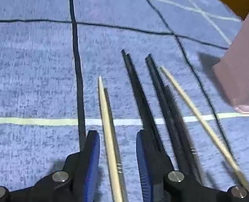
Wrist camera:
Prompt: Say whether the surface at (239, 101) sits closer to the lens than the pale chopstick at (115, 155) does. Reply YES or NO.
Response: NO

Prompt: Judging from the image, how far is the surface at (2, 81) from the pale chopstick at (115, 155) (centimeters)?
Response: It comes to 13 cm.

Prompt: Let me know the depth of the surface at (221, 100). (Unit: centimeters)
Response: It's about 27 cm away.

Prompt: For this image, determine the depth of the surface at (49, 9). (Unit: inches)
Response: Roughly 11 in from the viewpoint.

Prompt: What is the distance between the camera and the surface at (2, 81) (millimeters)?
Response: It's about 187 mm away.

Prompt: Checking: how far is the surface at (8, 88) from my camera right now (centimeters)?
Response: Around 19 cm.

